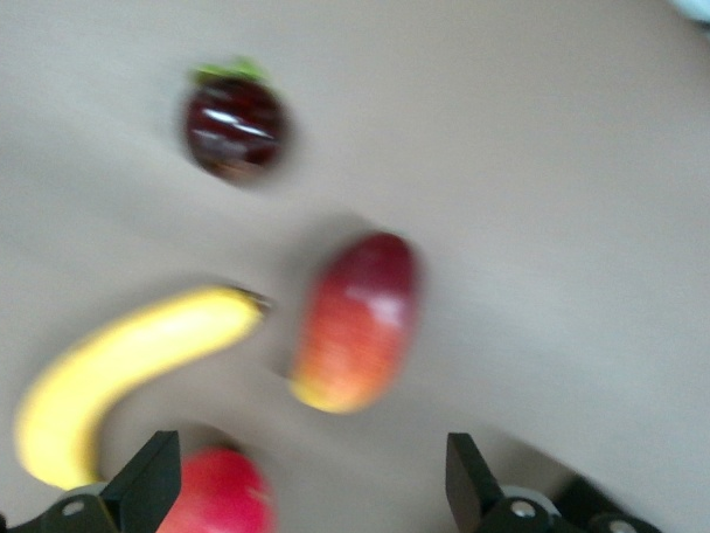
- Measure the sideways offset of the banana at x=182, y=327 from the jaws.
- Best guess: 3.3in left.
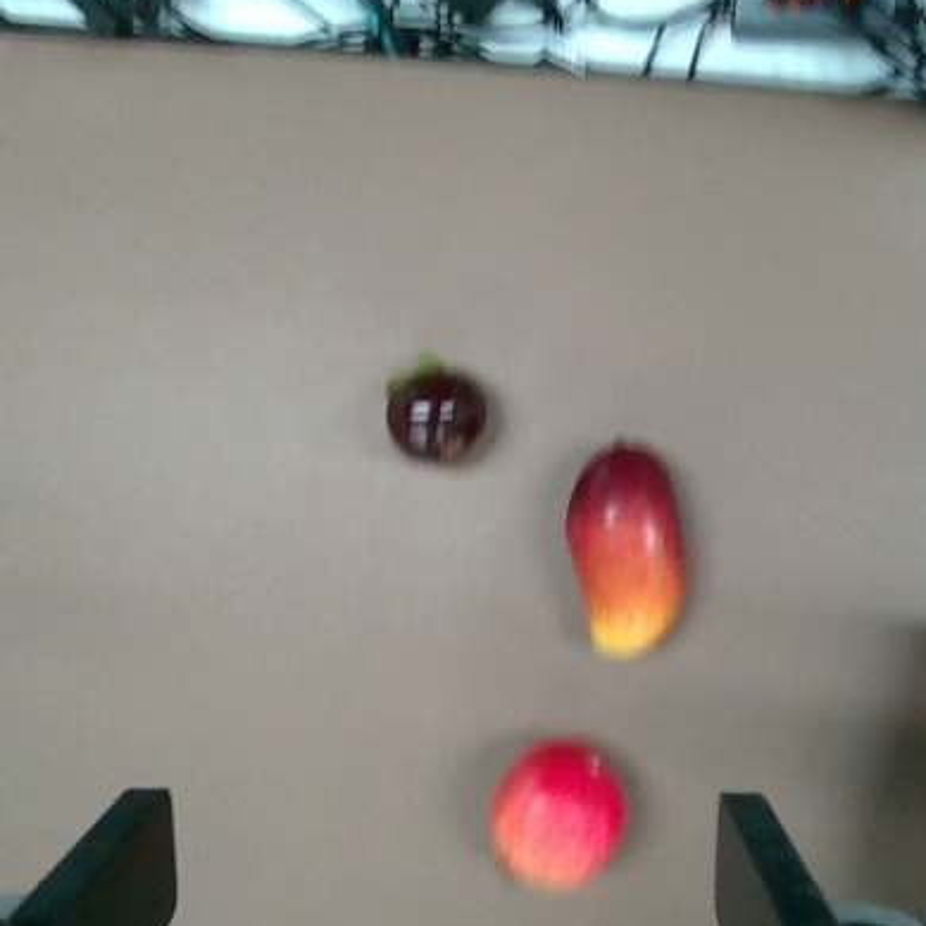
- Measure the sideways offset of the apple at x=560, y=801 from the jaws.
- Best guess: 1.6in right.
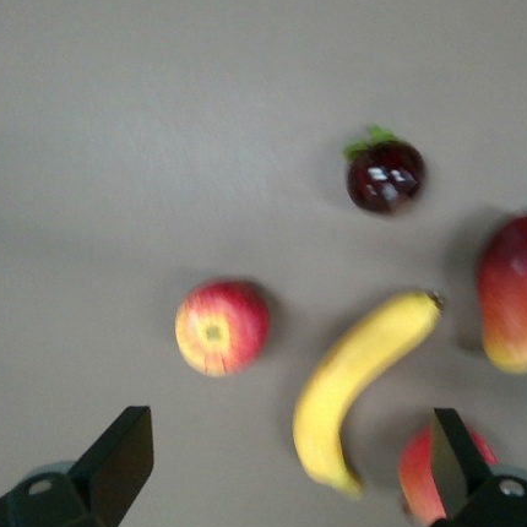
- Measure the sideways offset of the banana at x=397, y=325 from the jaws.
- Best guess: 2.7in right.
